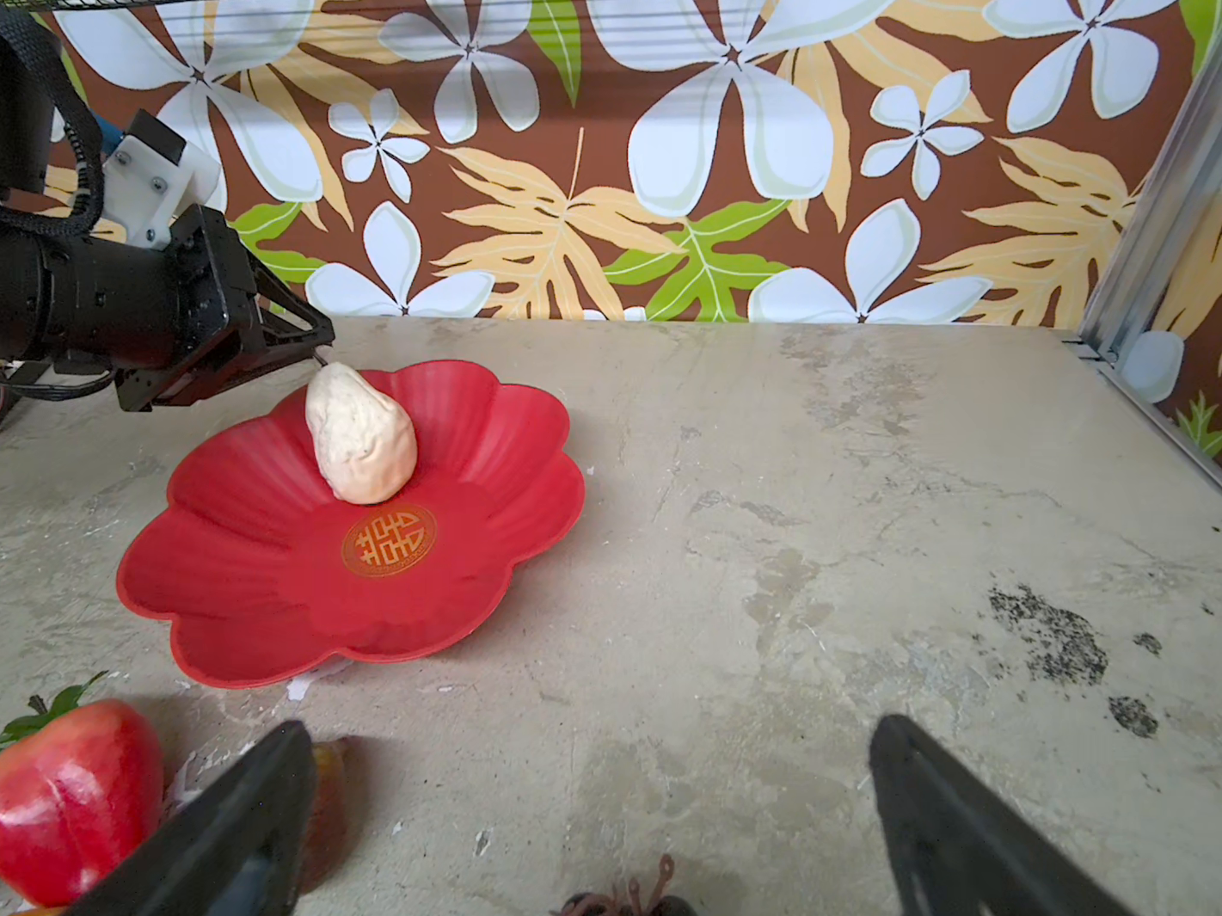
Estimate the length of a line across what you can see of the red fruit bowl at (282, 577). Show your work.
Physical span ≈ 24.3 cm
Edges: (118, 578), (578, 471)
Apparent span = sqrt((578 - 118)^2 + (578 - 471)^2) = 472 px
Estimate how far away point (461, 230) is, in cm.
61.4
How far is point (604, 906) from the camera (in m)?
0.194
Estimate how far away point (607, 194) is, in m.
0.574
